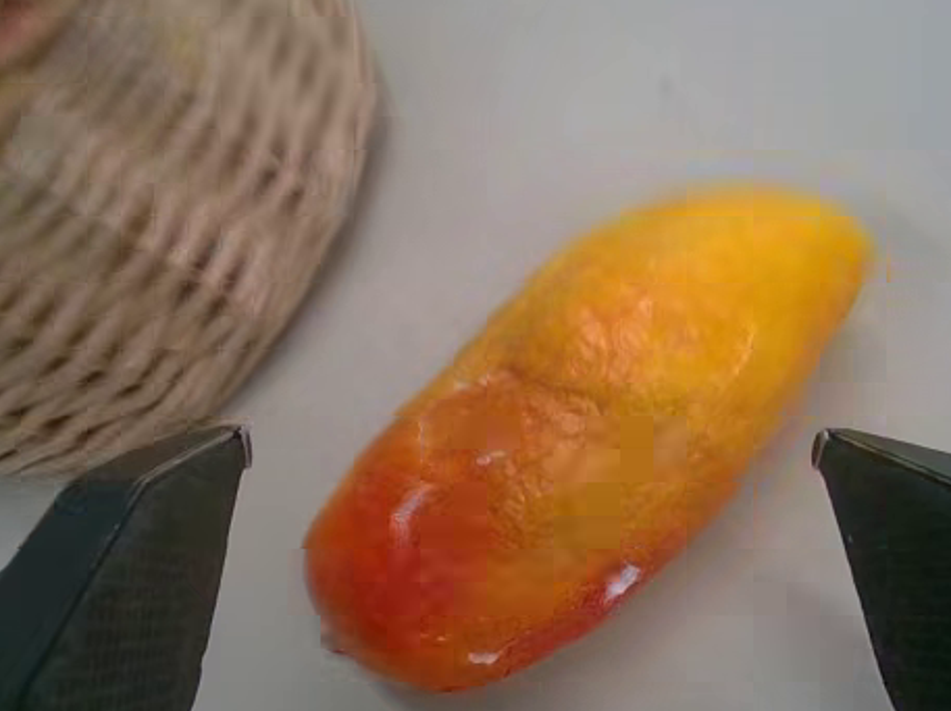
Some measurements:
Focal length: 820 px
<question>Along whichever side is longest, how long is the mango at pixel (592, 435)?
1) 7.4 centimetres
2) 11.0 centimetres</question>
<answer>2</answer>
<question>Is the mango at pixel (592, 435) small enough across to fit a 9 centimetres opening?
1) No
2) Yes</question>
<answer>2</answer>
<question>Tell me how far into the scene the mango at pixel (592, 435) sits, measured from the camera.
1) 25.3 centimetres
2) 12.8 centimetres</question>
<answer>2</answer>
